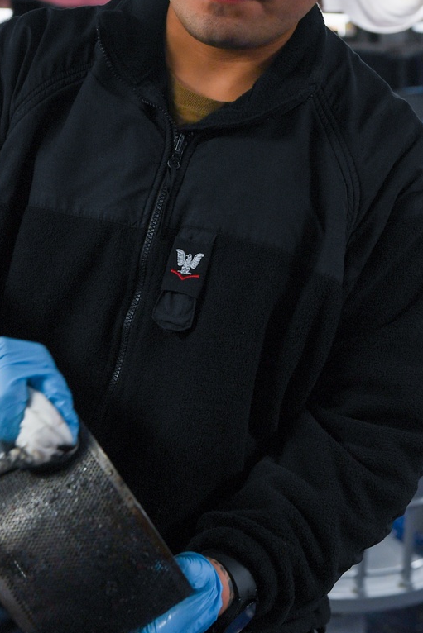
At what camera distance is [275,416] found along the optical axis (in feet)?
4.08

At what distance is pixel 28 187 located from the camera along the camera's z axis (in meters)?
1.22

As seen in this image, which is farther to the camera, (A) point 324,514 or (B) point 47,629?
(A) point 324,514

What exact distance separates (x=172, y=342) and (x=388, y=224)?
303 millimetres

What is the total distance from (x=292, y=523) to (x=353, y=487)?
0.10 meters

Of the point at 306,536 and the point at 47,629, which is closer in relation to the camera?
the point at 47,629

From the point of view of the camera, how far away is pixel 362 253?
1221 millimetres

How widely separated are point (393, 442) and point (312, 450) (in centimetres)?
9

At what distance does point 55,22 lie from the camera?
49.5 inches

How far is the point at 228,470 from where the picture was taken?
1.20m

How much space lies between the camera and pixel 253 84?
48.8 inches

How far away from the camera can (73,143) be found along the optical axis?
3.93 ft

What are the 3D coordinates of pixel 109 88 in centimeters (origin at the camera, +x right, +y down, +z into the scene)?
(-12, -28, 122)

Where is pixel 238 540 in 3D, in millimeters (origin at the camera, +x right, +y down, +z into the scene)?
(29, 243, 1108)

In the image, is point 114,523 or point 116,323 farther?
point 116,323

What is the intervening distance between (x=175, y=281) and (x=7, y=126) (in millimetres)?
292

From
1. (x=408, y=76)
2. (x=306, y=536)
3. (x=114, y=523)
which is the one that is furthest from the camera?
(x=408, y=76)

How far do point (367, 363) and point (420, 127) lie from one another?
31 centimetres

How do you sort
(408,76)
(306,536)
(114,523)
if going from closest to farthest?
(114,523) < (306,536) < (408,76)

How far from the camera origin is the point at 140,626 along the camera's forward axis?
0.88m

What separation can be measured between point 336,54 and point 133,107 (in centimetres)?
28

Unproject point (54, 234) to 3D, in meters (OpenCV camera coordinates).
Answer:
(-0.19, -0.10, 1.18)

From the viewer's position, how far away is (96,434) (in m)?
1.18
